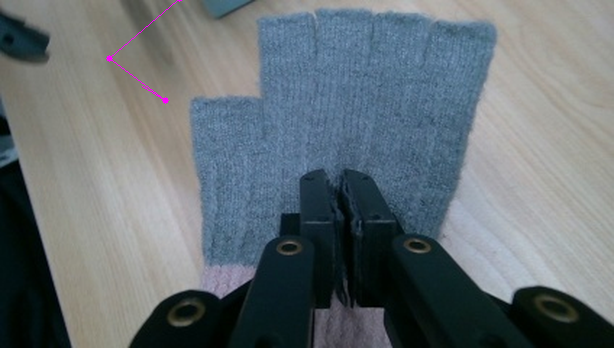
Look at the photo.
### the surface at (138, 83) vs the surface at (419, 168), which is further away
the surface at (138, 83)

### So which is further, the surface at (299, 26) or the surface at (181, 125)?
It would be the surface at (181, 125).

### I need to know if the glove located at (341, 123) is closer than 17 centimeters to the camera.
yes

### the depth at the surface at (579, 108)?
Close to 20.1 centimeters.

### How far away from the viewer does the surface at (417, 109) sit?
I'd estimate 10.6 centimeters.

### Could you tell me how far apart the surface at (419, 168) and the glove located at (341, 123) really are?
Around 3.2 centimeters.

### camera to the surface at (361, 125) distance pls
Roughly 11.2 centimeters.

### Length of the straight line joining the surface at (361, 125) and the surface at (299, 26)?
Close to 4.0 centimeters.

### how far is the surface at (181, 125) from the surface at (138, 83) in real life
About 5.3 centimeters.

